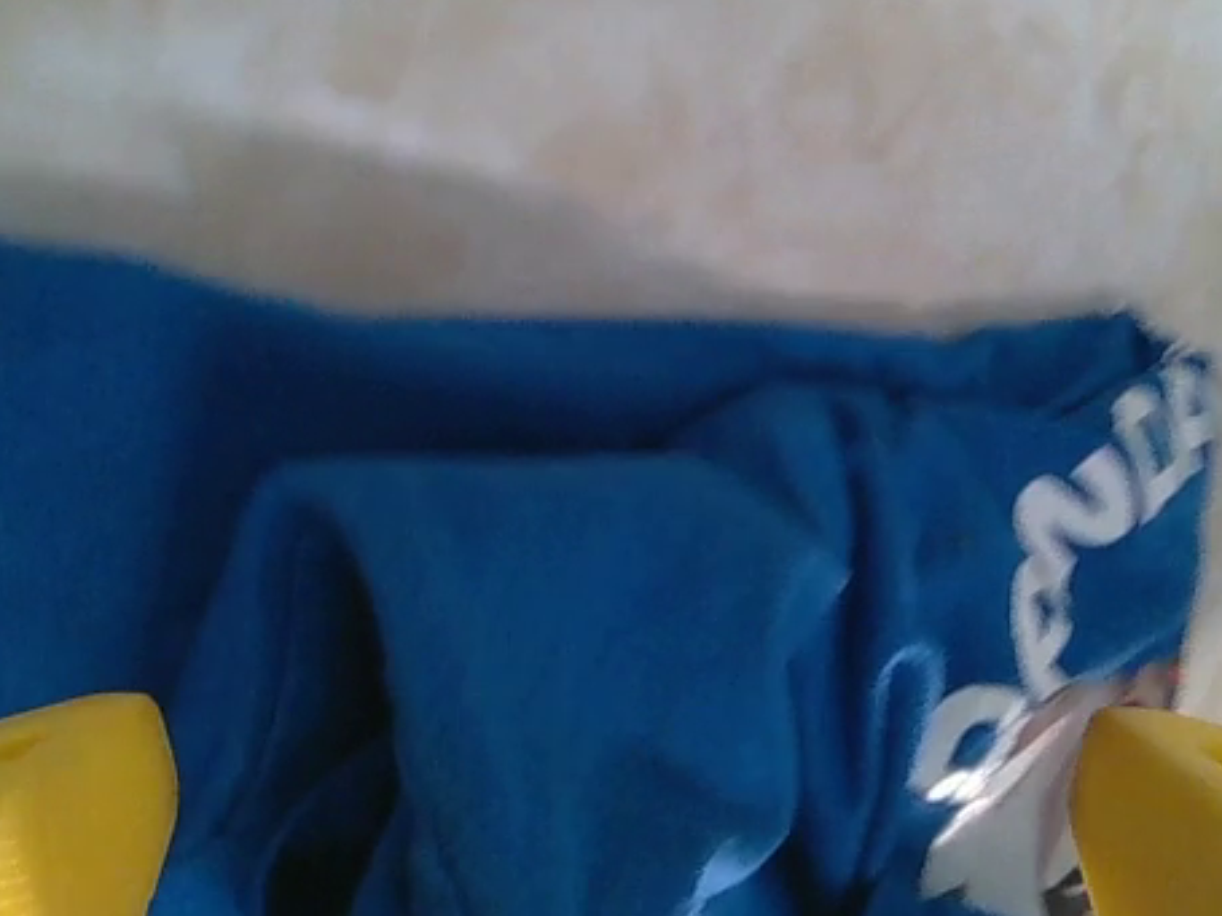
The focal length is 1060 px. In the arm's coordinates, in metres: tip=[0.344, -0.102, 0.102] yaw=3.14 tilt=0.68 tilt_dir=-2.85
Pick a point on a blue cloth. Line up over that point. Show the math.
Blue cloth: pixel (551, 637)
Spot straight below the gripper: (409, 584)
Error right in the image ~ 0.016 m
Error up in the image ~ -0.009 m
Image right, in the arm's axes = (cos(yaw), sin(yaw)) = (cos(3.14), sin(3.14)) = (-1.000, 0.002)
Image up, in the arm's axes = (-sin(yaw), cos(yaw)) = (-0.002, -1.000)
Move = error right * image right + error up * image up = 0.016 * (-1.000, 0.002) + (-0.009) * (-0.002, -1.000) = (-0.016, 0.009) m
New position = tip + move = (0.344, -0.102) + (-0.016, 0.009) = (0.328, -0.093) m
Distance to move = sqrt((-0.016)**2 + 0.009**2) = 0.018 m
Lined up before the move (within 0.02 m)? 0.018 < 0.02, so yes
